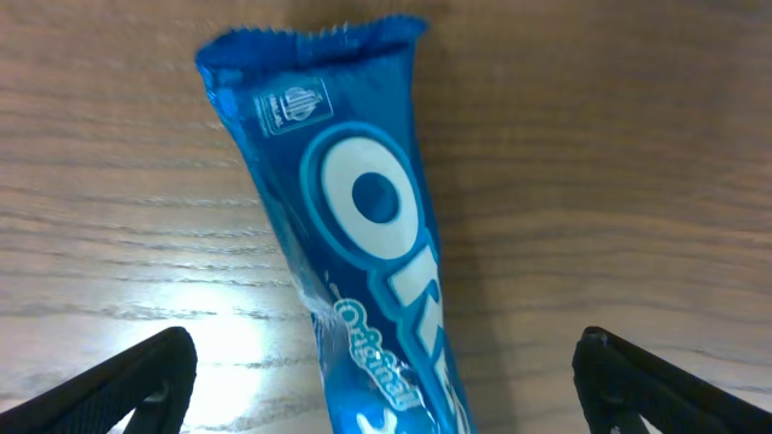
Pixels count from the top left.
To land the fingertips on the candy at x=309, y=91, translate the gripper 0.017 meters to the left, 0.060 meters up and 0.023 meters forward.
